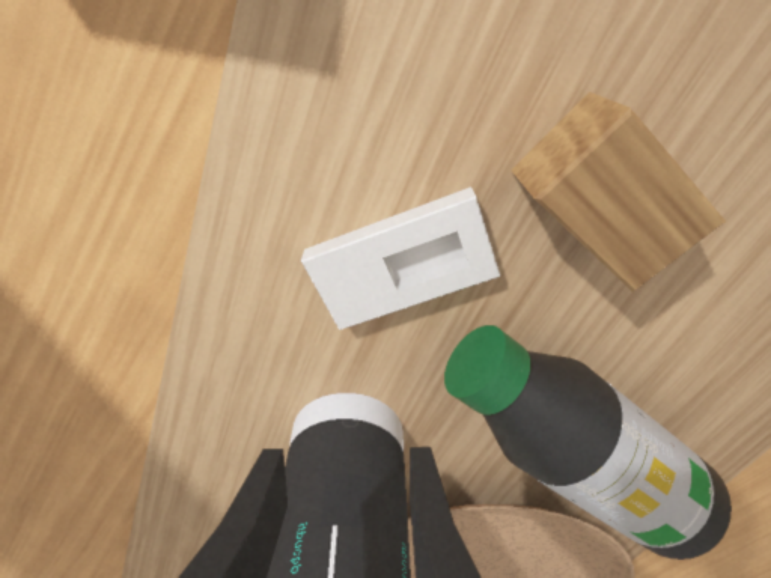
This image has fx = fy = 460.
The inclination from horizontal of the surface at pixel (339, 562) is 90 degrees.
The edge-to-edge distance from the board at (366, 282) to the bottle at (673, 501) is 0.016 metres.
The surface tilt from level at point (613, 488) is 5 degrees.
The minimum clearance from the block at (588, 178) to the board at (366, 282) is 0.014 metres.
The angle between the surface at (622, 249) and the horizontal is 0 degrees.
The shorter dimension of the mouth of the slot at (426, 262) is 0.015 metres.
